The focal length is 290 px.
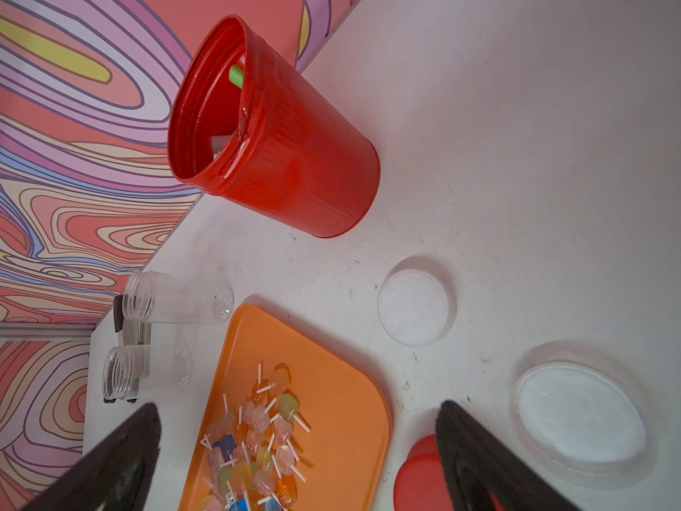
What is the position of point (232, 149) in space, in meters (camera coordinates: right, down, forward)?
(-0.066, -0.060, 0.166)

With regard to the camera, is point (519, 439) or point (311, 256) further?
point (311, 256)

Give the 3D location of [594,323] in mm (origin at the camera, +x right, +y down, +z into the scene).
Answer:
(139, 36, 182)

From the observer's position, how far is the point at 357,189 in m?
0.259

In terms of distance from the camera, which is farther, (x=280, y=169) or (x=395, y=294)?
(x=395, y=294)

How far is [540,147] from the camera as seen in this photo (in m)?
0.213

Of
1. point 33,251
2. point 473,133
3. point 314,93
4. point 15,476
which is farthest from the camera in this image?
point 15,476

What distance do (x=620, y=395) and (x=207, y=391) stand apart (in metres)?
0.402

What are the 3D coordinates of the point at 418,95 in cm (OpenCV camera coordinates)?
(6.9, -13.7, 27.4)

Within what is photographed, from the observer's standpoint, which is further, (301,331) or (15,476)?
(15,476)

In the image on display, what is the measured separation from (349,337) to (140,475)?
20.2 centimetres

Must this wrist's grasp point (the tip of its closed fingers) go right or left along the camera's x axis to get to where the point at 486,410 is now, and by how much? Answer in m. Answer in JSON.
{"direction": "right", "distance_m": 0.105}

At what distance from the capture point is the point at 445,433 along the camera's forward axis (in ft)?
0.312

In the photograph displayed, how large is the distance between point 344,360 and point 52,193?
1.809 feet

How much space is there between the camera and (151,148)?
426 millimetres

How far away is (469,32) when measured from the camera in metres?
0.258

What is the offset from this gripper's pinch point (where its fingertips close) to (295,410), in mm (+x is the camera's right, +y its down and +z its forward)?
(-33, 92, 183)

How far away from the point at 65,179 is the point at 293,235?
41.6 cm

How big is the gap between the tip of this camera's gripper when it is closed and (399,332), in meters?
0.145

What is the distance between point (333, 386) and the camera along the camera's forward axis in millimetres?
263

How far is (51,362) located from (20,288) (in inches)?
9.77

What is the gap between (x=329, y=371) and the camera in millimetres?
268

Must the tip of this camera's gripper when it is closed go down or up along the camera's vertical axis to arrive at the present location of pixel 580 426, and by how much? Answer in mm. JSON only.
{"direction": "down", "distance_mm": 37}

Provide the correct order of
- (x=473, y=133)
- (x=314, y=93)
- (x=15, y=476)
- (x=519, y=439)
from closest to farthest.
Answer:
1. (x=519, y=439)
2. (x=314, y=93)
3. (x=473, y=133)
4. (x=15, y=476)

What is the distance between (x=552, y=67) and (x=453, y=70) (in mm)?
68

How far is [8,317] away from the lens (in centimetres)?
61.6

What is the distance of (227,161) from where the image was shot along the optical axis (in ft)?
0.556
